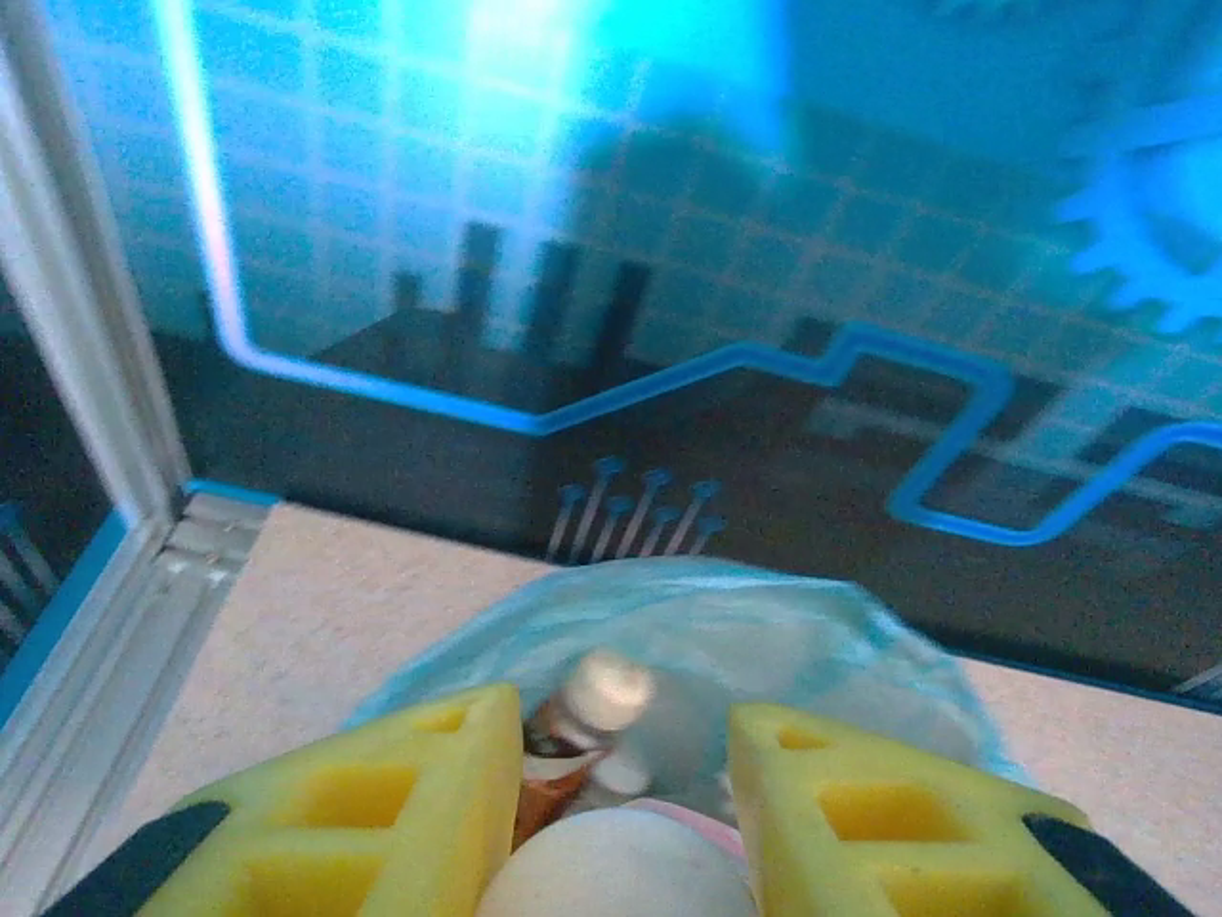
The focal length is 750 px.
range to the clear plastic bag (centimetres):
29.2
